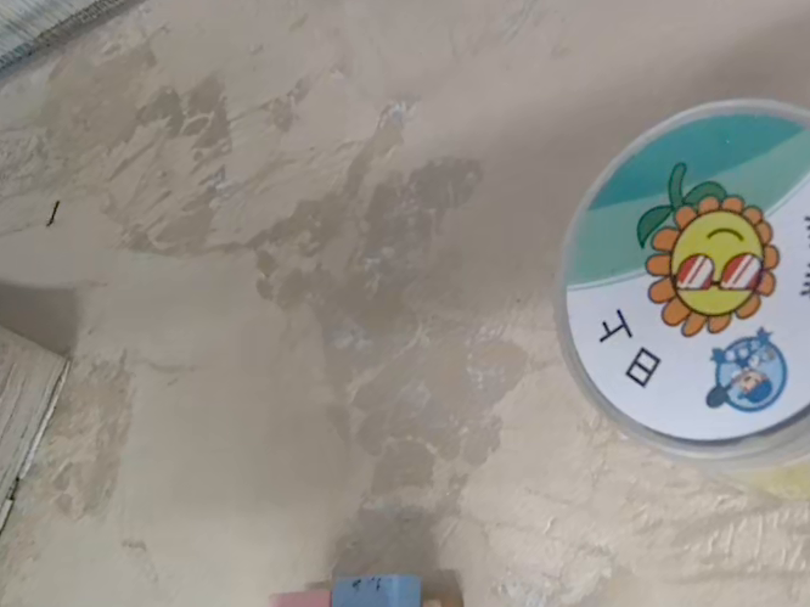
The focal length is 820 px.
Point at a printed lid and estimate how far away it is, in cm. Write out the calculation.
Position in the image: (723, 249)
Edges: (720, 104), (730, 442)
Size in pixels = sqrt((730 - 720)^2 + (442 - 104)^2) = 338 px
True size: about 7.8 cm
Depth = focal length * true size / size in pixels = 820 * 7.8 / 338 = 18.9 cm
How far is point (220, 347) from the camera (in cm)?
39.6
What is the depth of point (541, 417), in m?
0.303
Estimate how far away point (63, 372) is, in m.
0.449
